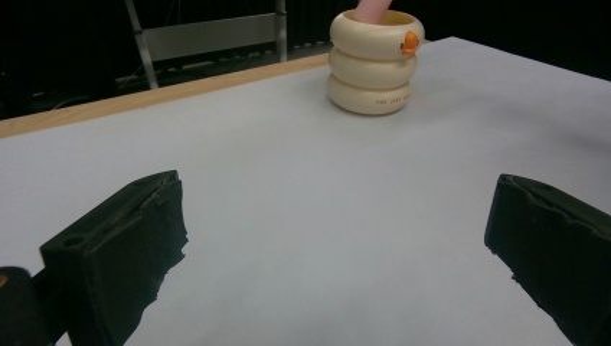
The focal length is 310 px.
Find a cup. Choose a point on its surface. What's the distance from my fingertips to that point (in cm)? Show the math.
Where the fingertips would meet: at (332, 194), depth ≈ 11.4 cm
Cup: at (373, 71), depth ≈ 33.2 cm
Forward = object depth - fingertip depth = 33.2 - 11.4 = 21.8 cm
Right of the fingertips ≈ 6.3 cm
Down from the fingertips ≈ -11.6 cm
Distance = √(forward² + right² + down²) = √(21.8² + 6.3² + (-11.6)²) = 25.5 cm
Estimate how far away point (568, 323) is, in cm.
6.5
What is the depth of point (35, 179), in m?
0.269
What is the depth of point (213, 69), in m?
2.064
